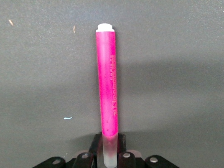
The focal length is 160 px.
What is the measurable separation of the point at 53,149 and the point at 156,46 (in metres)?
0.149

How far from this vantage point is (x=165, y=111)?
15.7 centimetres

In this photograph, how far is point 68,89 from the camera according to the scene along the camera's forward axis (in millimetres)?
158

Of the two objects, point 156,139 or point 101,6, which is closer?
point 101,6

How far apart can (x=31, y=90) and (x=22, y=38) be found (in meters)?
0.049

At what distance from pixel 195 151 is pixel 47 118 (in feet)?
0.519

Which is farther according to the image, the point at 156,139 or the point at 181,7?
the point at 156,139

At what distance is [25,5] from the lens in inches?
5.70

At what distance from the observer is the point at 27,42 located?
15.1cm

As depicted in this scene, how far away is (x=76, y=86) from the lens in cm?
15.7

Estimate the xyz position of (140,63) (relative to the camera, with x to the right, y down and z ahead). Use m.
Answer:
(0.026, -0.019, 0.149)

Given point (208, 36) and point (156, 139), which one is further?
point (156, 139)

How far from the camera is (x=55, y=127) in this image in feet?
0.548

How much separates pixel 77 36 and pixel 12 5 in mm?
61

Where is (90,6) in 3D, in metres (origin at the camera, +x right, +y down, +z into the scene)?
(-0.019, -0.066, 0.142)

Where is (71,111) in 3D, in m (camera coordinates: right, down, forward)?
(-0.040, 0.028, 0.163)

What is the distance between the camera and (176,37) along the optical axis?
0.468ft

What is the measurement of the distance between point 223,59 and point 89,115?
138mm

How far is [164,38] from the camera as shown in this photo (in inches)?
5.65

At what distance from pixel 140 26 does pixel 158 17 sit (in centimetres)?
1.7

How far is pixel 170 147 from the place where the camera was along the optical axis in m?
0.165
